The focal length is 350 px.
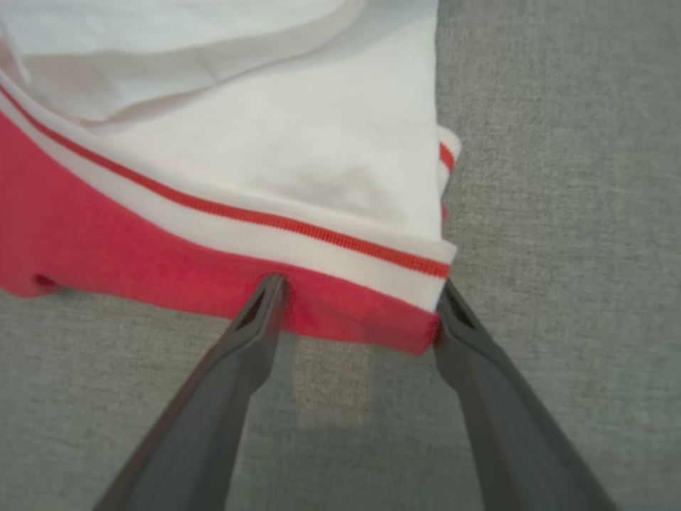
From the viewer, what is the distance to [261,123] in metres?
0.109

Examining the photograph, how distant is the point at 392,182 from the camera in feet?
0.316

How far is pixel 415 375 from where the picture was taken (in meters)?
0.097

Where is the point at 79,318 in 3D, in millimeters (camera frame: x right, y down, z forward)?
(-82, 20, 108)

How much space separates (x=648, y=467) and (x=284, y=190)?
12.5 centimetres

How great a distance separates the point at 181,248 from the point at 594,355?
120mm

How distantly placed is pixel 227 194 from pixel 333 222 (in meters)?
0.033

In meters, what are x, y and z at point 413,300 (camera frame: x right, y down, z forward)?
(0.018, 0.011, 0.088)

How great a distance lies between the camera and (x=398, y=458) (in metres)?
0.095

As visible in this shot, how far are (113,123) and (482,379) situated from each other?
5.21 inches

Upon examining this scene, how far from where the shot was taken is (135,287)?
0.104 metres

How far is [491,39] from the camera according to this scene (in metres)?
0.114

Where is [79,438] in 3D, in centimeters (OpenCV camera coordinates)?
(-7.9, 5.6, 10.3)

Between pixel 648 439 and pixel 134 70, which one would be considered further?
pixel 134 70

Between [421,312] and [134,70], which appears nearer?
[421,312]

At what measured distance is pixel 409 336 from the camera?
0.301 ft

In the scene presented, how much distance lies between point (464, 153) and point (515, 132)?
0.017 meters

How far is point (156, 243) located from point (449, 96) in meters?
0.102

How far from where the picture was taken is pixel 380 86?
11.0 centimetres

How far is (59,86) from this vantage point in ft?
0.370

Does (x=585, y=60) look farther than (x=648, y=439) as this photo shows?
Yes
